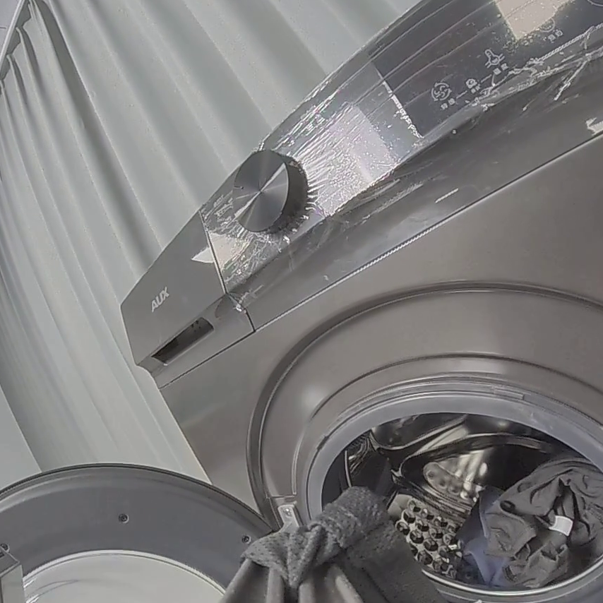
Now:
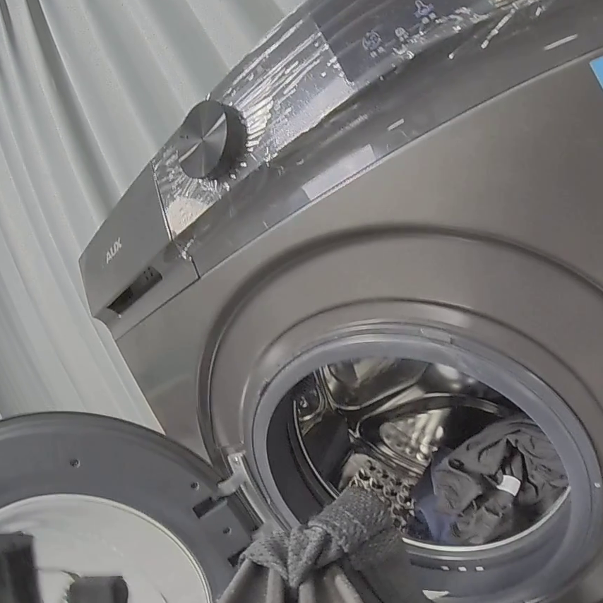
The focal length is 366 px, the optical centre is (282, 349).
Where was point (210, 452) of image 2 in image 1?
[259, 501]
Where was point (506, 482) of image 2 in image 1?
[558, 522]
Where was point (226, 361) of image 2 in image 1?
[280, 414]
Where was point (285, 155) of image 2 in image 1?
[351, 209]
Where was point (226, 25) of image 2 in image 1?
[255, 67]
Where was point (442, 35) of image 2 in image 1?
[516, 88]
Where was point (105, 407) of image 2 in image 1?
[143, 452]
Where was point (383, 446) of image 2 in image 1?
[427, 486]
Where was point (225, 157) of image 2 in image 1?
[286, 210]
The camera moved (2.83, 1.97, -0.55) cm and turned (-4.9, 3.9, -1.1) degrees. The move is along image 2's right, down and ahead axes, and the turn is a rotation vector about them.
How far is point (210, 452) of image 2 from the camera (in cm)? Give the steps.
Same point in image 1: (259, 501)
Lens distortion: too large to triangulate
Depth by eye ≈ 42.9 cm
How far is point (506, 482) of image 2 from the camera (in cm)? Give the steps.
Same point in image 1: (558, 522)
Lens distortion: too large to triangulate
Depth by eye ≈ 41.0 cm
